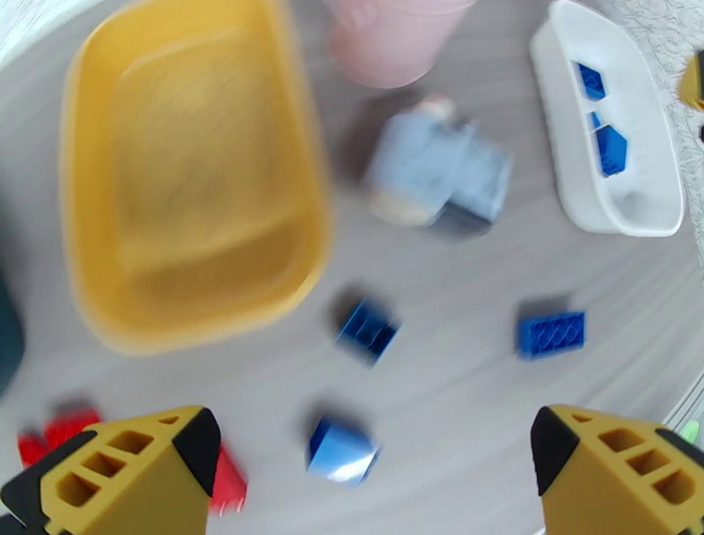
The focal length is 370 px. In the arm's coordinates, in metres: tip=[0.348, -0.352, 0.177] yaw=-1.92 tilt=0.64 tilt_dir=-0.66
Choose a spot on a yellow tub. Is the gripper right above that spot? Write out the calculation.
Yellow tub: at (196, 223)
Going straight down, the gripper lands at: (312, 358)
Error right in the picture ≈ -0.084 m
Error up in the picture ≈ 0.092 m
Picture right, in the arm's axes = (cos(yaw), sin(yaw)) = (cos(-1.92), sin(-1.92)) = (-0.342, -0.940)
Picture up, in the arm's axes = (-sin(yaw), cos(yaw)) = (0.940, -0.342)
Move = error right × picture right + error up × picture up = -0.084 × (-0.342, -0.940) + 0.092 × (0.940, -0.342) = (0.115, 0.047) m
New position = tip + move = (0.348, -0.352) + (0.115, 0.047) = (0.463, -0.305) m
Distance to move = √(0.115² + 0.047²) = 0.124 m
Lined up (within 0.02 m)? 0.124 ≥ 0.02, so no
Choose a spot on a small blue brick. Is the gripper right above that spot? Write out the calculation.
Small blue brick: at (544, 337)
Going straight down, the gripper lands at: (312, 358)
Error right in the picture ≈ 0.183 m
Error up in the picture ≈ 0.008 m
Picture right, in the arm's axes = (cos(yaw), sin(yaw)) = (cos(-1.92), sin(-1.92)) = (-0.342, -0.940)
Picture up, in the arm's axes = (-sin(yaw), cos(yaw)) = (0.940, -0.342)
Move = error right × picture right + error up × picture up = 0.183 × (-0.342, -0.940) + 0.008 × (0.940, -0.342) = (-0.055, -0.175) m
New position = tip + move = (0.348, -0.352) + (-0.055, -0.175) = (0.293, -0.527) m
Distance to move = √((-0.055)² + (-0.175)²) = 0.183 m
Lined up (within 0.02 m)? 0.183 ≥ 0.02, so no
